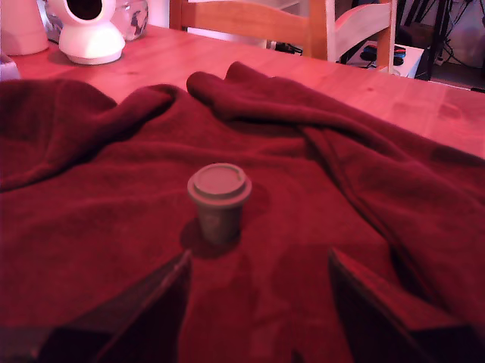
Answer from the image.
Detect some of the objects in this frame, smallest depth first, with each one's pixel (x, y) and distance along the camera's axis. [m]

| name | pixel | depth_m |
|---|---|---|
| small toy coffee cup | [220, 191] | 0.182 |
| red cloth | [95, 199] | 0.231 |
| white security camera | [88, 36] | 0.438 |
| white container | [23, 32] | 0.463 |
| glass jar | [53, 26] | 0.497 |
| glass jar | [130, 17] | 0.519 |
| wooden chair | [320, 36] | 0.534 |

